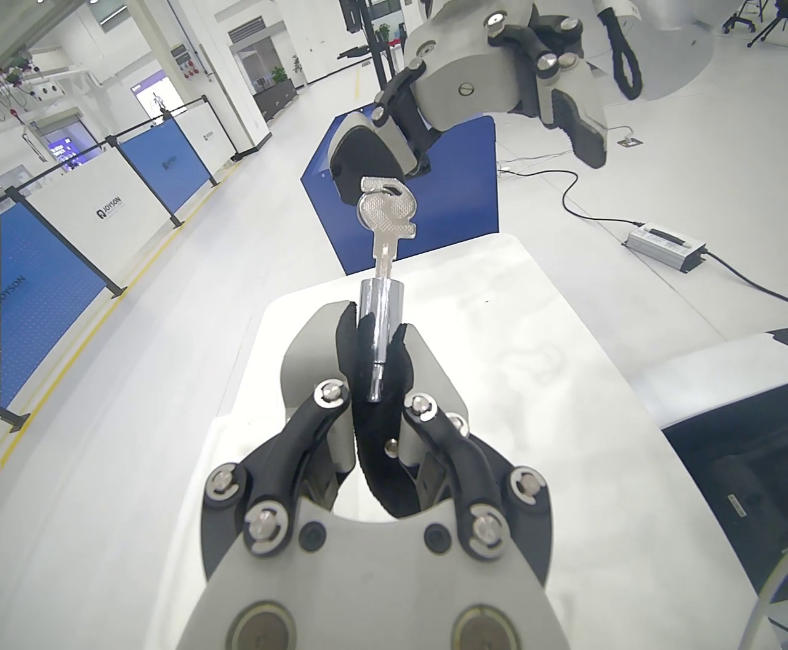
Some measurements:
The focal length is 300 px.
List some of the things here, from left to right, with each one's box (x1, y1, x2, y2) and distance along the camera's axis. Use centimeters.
- white partition panel: [28, 149, 169, 278], 282.5 cm
- blue partition panel: [120, 119, 209, 212], 368.0 cm
- white partition panel: [174, 103, 236, 175], 449.9 cm
- blue partition panel: [301, 115, 499, 275], 64.9 cm
- silver power adapter: [624, 222, 706, 273], 108.2 cm

